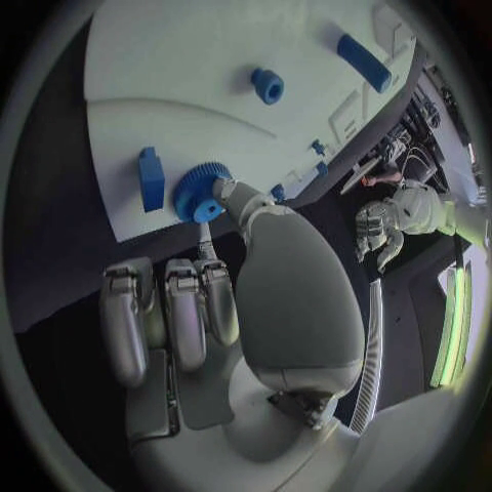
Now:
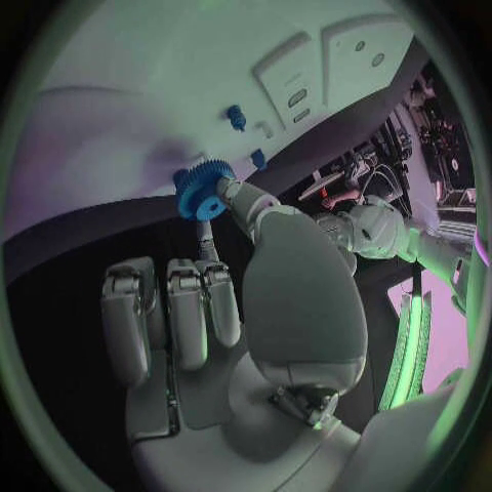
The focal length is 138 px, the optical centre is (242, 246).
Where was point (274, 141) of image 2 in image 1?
[331, 153]
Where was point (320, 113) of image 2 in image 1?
[360, 126]
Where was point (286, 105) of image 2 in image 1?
[342, 131]
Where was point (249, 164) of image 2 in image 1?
[313, 172]
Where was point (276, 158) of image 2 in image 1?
[329, 163]
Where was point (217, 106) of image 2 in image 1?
[308, 140]
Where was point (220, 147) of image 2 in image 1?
[302, 164]
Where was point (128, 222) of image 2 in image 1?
[226, 227]
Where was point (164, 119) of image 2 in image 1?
[283, 151]
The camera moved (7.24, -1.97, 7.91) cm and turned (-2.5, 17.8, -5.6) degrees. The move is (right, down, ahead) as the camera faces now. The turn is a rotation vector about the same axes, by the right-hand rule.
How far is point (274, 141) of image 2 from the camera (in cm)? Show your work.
Same point in image 1: (331, 153)
Lens distortion: too large to triangulate
Depth ~ 19.2 cm
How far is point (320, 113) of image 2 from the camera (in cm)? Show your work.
Same point in image 1: (360, 126)
Lens distortion: too large to triangulate
Depth ~ 14.7 cm
